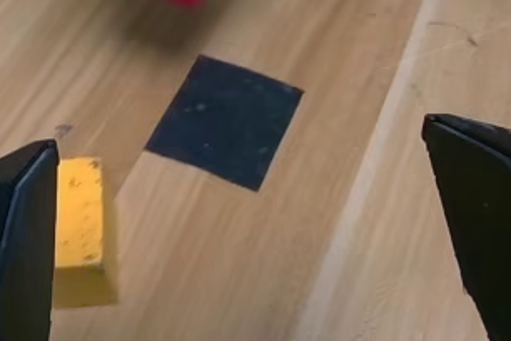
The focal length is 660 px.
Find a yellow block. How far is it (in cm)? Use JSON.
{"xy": [86, 261], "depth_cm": 20.6}
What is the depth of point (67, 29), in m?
0.312
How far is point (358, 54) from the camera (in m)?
0.291
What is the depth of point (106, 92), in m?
0.288
